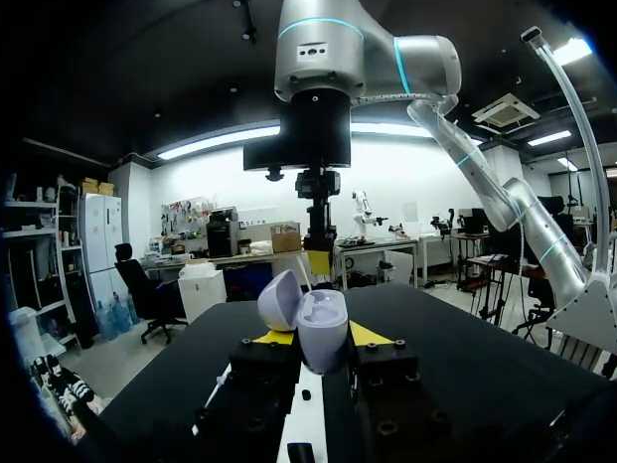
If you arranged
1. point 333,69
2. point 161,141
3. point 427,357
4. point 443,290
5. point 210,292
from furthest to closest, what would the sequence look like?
point 161,141 → point 443,290 → point 210,292 → point 427,357 → point 333,69

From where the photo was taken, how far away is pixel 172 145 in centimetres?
259.9

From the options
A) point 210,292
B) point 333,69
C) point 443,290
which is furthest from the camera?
point 443,290

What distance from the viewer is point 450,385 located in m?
0.172

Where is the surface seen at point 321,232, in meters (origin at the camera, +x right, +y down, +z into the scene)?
(0.012, 0.001, 0.199)

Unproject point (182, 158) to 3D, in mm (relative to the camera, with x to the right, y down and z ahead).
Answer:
(-2309, -1345, 3154)

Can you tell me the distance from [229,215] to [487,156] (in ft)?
17.025

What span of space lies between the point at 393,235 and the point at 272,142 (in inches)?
111.03

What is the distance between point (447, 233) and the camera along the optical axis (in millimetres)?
2501

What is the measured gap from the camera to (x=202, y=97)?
246.8 cm

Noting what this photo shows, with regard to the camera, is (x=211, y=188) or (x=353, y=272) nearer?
(x=353, y=272)

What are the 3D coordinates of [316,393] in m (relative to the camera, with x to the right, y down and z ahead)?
(0.005, 0.212, 0.214)

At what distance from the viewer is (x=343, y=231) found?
10.161ft

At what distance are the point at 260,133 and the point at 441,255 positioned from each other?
3598 millimetres

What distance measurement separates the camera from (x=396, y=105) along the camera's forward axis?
2819 millimetres

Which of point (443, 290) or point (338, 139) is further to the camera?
point (443, 290)

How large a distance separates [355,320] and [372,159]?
3209 millimetres

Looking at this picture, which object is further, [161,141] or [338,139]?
[161,141]

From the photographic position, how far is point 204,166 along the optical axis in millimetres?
3150

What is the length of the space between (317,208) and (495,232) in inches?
43.90

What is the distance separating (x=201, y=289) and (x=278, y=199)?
1743 mm

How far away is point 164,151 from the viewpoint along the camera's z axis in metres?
2.571

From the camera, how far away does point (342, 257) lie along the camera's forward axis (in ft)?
7.533
